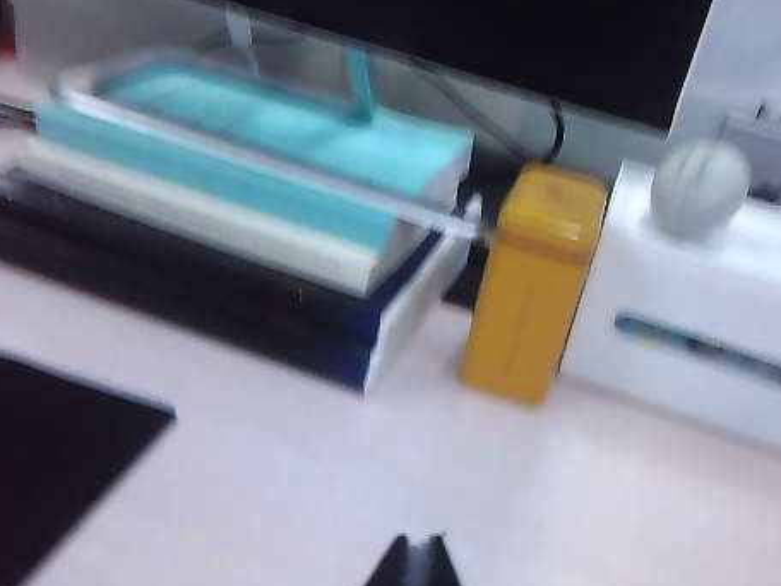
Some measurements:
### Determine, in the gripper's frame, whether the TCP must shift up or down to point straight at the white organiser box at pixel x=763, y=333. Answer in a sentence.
To aim directly at the white organiser box at pixel x=763, y=333, the end effector must shift, in its own frame, down.

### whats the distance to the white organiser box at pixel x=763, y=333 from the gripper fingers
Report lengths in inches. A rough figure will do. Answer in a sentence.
From the end effector fingertips to the white organiser box at pixel x=763, y=333 it is 17 inches.

